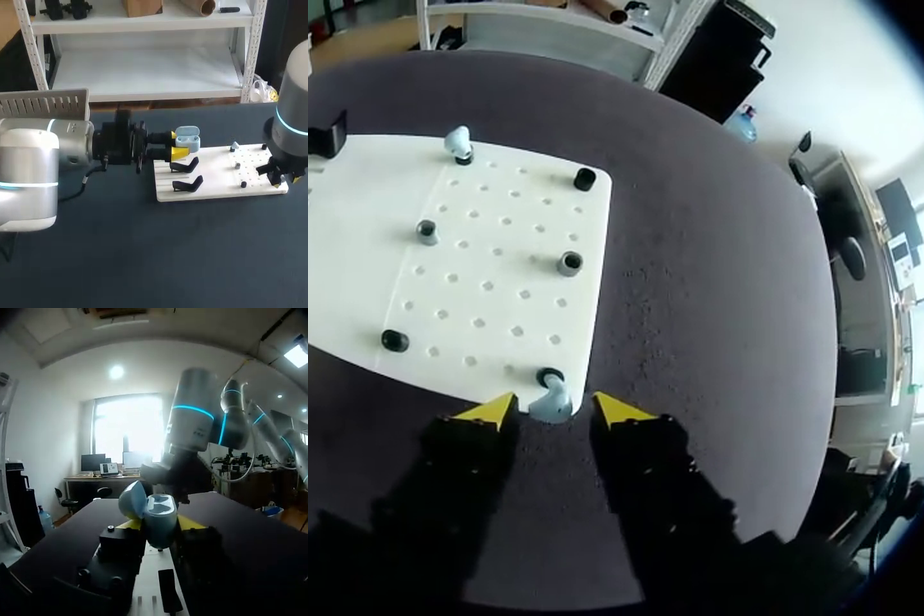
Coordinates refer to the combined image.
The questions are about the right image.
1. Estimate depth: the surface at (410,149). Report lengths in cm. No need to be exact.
12 centimetres
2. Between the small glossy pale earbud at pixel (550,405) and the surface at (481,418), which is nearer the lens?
The surface at (481,418)
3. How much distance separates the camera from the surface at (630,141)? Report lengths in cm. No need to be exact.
20 centimetres
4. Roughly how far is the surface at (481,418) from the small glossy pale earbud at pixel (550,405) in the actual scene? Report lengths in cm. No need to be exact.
3 centimetres
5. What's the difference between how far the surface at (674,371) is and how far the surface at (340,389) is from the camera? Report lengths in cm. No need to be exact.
8 centimetres
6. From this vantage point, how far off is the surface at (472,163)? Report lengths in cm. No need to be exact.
14 centimetres
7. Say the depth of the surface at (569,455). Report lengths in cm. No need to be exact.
13 centimetres
